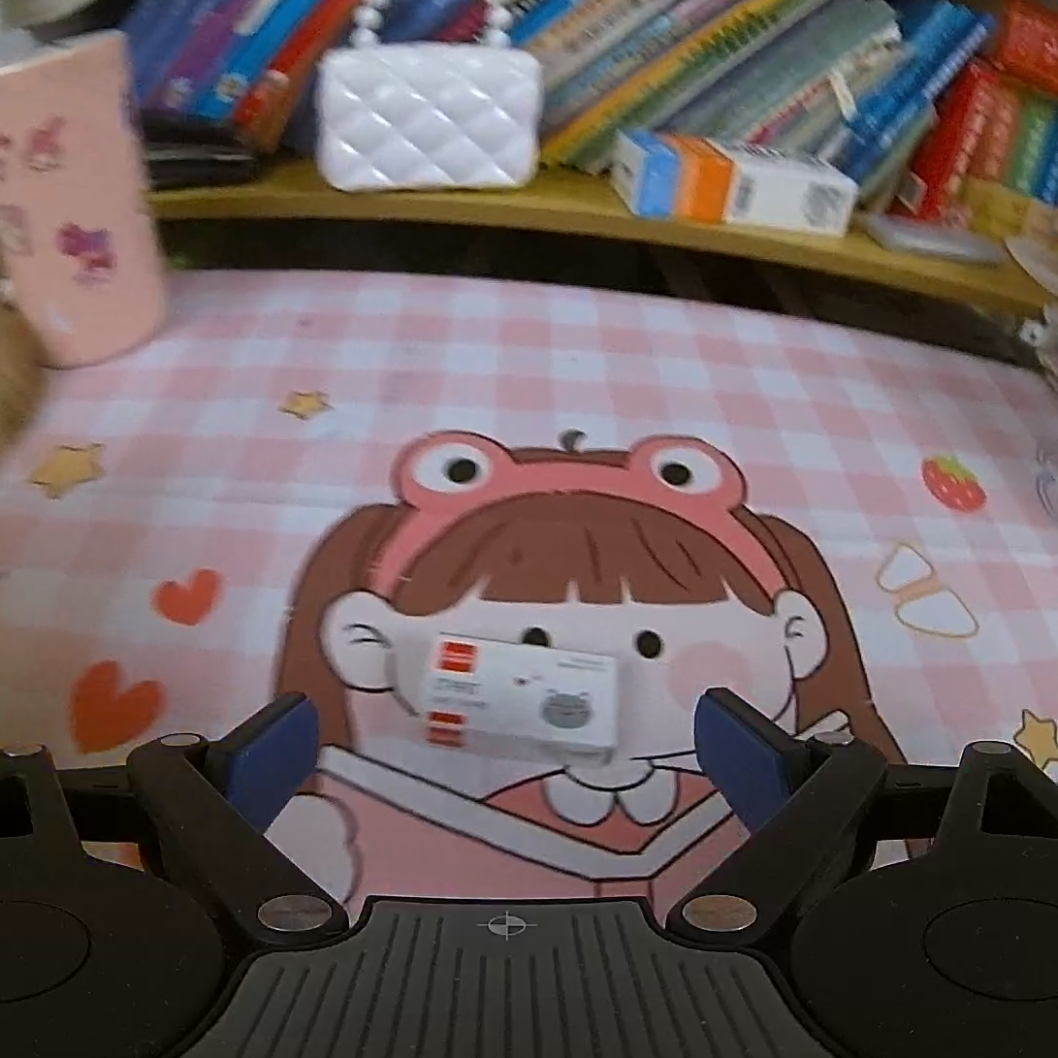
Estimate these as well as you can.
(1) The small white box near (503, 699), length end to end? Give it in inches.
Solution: about 2 in
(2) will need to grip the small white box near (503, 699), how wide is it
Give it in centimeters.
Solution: about 3 cm
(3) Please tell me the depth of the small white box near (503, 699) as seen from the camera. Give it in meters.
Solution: about 0.19 m
